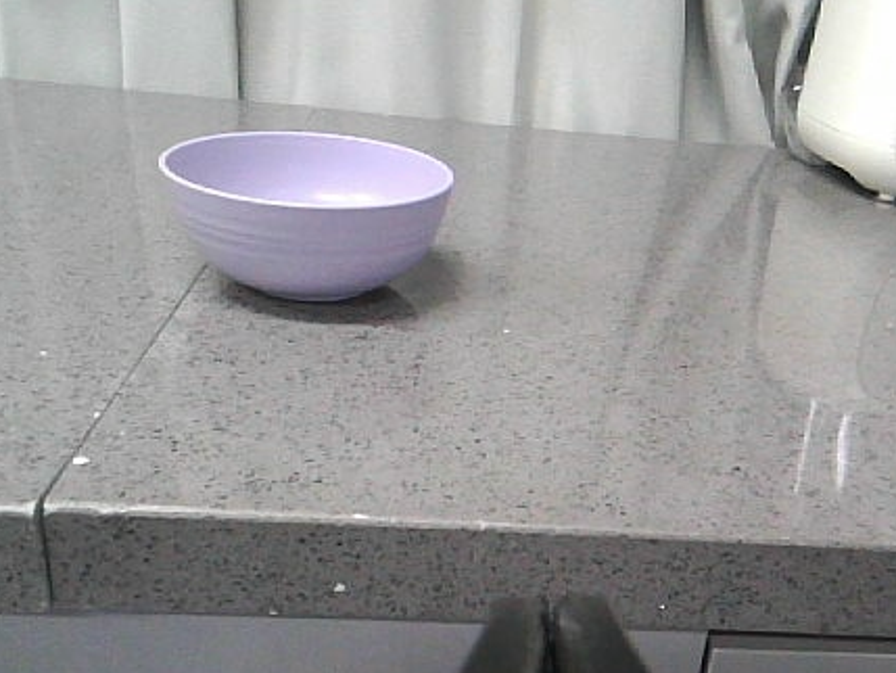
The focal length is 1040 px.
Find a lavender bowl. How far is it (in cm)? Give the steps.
Location: (301, 216)
Endpoints: (180, 216), (441, 216)
Size in the image = 441 - 180 = 261 px
Real size ≈ 11.4 cm
Distance = focal length · real size / size in the image = 1040 · 11.4 / 261 = 45.4 cm
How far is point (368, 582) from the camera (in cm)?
34.9
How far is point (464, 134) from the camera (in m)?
0.867
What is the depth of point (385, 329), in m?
0.479
